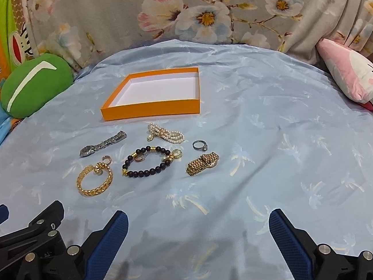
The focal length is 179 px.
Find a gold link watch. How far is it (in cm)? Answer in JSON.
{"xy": [203, 164], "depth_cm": 23.5}
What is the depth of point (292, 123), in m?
0.31
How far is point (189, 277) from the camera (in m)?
0.14
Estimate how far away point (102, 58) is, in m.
0.59
